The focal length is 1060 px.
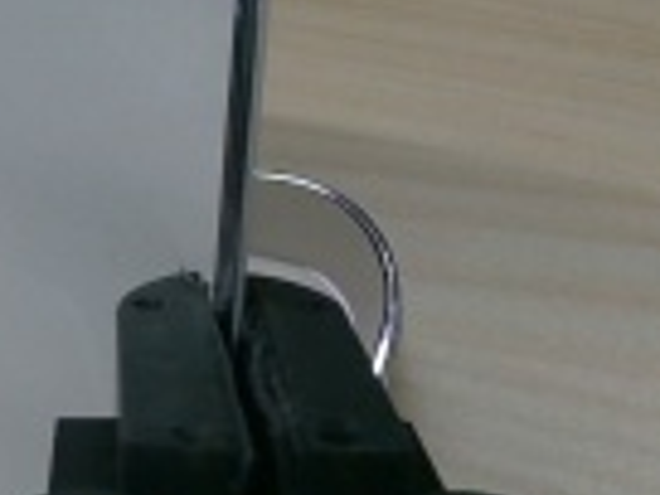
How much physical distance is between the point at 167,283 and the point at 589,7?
0.183m

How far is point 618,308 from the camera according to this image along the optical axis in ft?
0.710

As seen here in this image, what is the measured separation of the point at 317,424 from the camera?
0.260 ft

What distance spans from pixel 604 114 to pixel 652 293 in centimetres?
4.6

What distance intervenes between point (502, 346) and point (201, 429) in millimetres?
143

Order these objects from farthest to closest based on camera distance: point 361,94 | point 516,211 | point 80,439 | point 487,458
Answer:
point 361,94, point 516,211, point 487,458, point 80,439

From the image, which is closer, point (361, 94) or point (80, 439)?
point (80, 439)

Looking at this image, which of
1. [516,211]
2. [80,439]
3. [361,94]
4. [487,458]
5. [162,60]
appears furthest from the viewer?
[361,94]

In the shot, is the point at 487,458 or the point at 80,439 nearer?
the point at 80,439

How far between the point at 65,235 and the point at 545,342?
0.383ft

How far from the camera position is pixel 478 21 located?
26.6cm

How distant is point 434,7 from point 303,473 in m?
0.211

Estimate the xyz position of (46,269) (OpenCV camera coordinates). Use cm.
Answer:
(-3.6, 0.3, 12.8)

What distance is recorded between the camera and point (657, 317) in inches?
8.44

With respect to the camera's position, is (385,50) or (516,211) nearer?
(516,211)

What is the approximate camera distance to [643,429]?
0.201 meters

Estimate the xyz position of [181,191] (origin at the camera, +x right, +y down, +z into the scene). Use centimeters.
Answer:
(-1.6, -0.6, 11.4)

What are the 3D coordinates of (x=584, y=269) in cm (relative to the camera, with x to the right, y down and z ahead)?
(4.9, 0.5, 22.2)

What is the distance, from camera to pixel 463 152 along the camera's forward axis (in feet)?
0.799

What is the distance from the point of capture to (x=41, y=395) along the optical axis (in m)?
0.134

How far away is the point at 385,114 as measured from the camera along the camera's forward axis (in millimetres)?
252

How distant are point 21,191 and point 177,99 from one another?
0.094 ft

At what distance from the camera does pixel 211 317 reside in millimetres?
98
